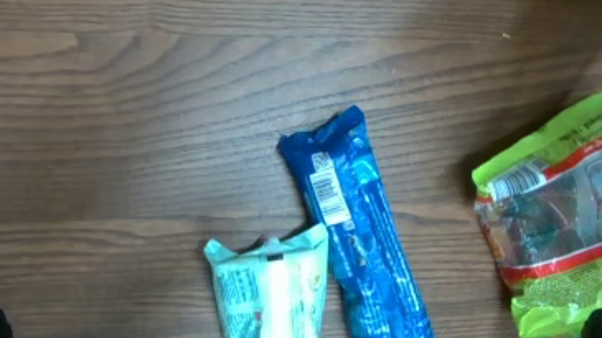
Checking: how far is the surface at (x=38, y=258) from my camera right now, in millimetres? Close to 339 millimetres.
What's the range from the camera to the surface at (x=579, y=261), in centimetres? The surface at (x=579, y=261) sits about 38.4 centimetres away.
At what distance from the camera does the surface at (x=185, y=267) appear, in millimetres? 359 millimetres from the camera.
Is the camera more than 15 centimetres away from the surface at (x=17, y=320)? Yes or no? yes
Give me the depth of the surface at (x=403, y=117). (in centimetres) 39.3 centimetres or so.
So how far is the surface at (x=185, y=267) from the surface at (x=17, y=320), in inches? Estimated: 4.3 inches.
